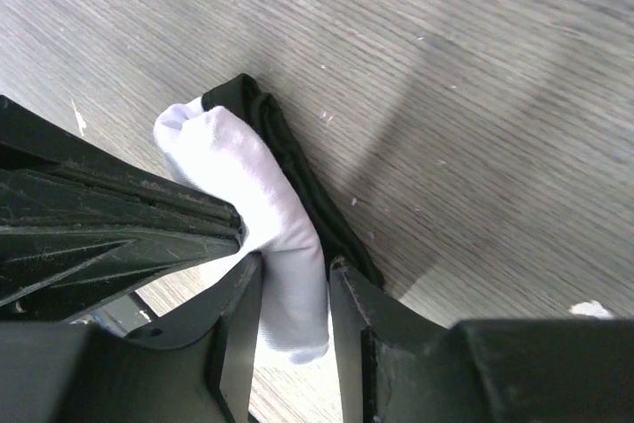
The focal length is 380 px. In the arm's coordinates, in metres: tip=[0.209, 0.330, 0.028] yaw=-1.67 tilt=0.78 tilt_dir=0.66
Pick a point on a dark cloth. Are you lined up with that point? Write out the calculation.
Dark cloth: pixel (250, 103)
Where the gripper would land if it went straight down: (294, 262)
Offset right in the image ~ -0.025 m
Offset up in the image ~ 0.059 m
Image right, in the arm's axes = (cos(yaw), sin(yaw)) = (cos(-1.67), sin(-1.67)) = (-0.099, -0.995)
Image up, in the arm's axes = (-sin(yaw), cos(yaw)) = (0.995, -0.099)
Move = offset right * image right + offset up * image up = -0.025 * (-0.099, -0.995) + 0.059 * (0.995, -0.099) = (0.061, 0.019) m
Target = tip + move = (0.209, 0.330) + (0.061, 0.019) = (0.270, 0.349) m
Length of the move = sqrt(0.061**2 + 0.019**2) = 0.064 m
Lined up (within 0.02 m)? 0.064 >= 0.02, so no
